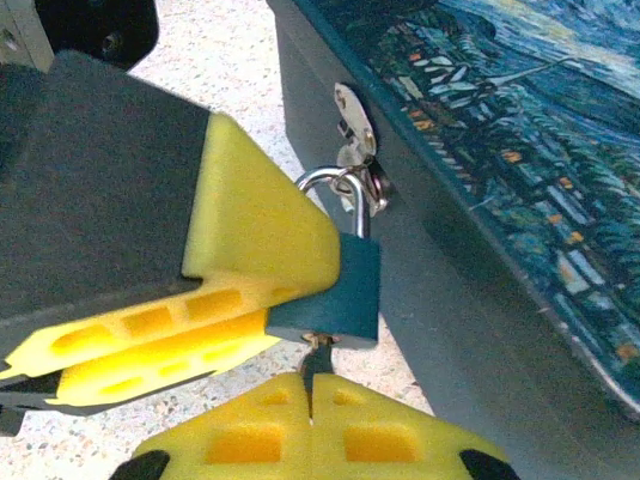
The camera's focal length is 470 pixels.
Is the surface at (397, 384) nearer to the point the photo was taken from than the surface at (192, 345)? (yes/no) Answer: No.
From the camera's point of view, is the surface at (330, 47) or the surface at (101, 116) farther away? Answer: surface at (330, 47)
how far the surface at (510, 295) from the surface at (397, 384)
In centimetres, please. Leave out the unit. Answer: 9.6
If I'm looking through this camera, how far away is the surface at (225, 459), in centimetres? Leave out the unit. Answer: 7.3
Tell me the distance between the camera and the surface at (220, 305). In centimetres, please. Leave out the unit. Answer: 8.5
